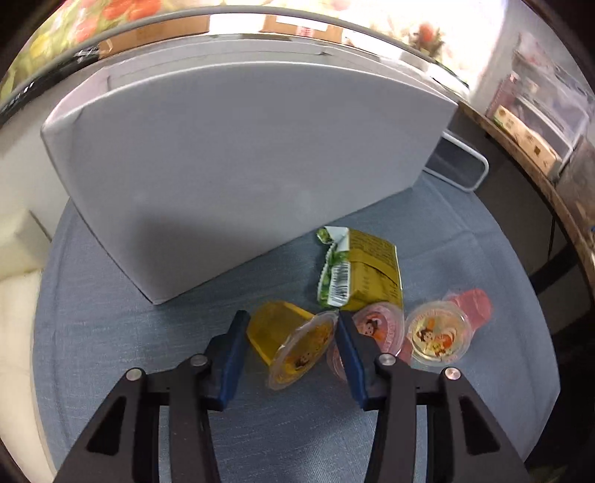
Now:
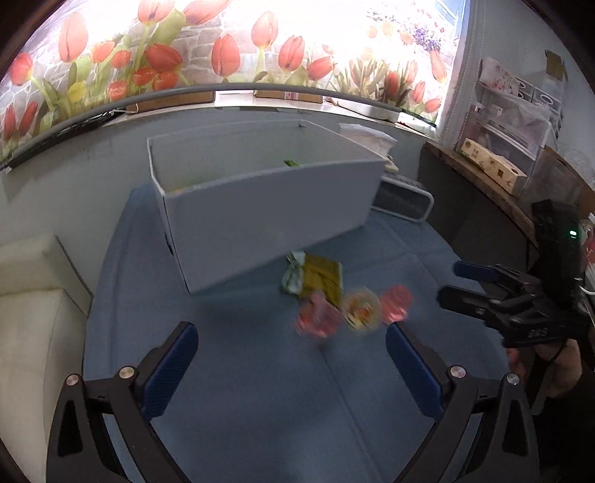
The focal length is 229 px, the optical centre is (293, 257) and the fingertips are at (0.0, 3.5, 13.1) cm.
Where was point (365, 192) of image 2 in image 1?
[426, 139]
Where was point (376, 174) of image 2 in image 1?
[443, 115]
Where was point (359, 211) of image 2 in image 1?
[413, 167]
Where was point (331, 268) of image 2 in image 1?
[387, 255]
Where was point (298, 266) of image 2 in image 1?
[339, 256]
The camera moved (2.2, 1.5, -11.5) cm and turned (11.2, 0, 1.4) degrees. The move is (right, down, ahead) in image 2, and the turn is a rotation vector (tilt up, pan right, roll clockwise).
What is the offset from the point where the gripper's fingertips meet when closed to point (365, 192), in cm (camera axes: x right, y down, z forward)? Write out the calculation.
Same point in image 1: (426, 139)
Lens distortion: too large to triangulate
Estimated depth ≈ 30.0 cm
Right of the camera ≈ 10.0 cm
Down from the camera ≈ -9.2 cm
Offset = (right, down, depth) − fingertips = (10.0, -9.2, 30.0) − (0.0, 3.5, 13.1) = (10.0, -12.7, 16.9) cm
Between the fingers? no
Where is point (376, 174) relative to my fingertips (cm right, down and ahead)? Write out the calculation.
Same point in image 1: (443, 115)
Lens distortion: too large to triangulate
Estimated depth ≈ 28.6 cm
Right of the camera ≈ 11.4 cm
Down from the camera ≈ -11.5 cm
Offset = (right, down, depth) − fingertips = (11.4, -11.5, 28.6) − (0.0, 3.5, 13.1) = (11.4, -15.0, 15.5) cm
Between the fingers? no
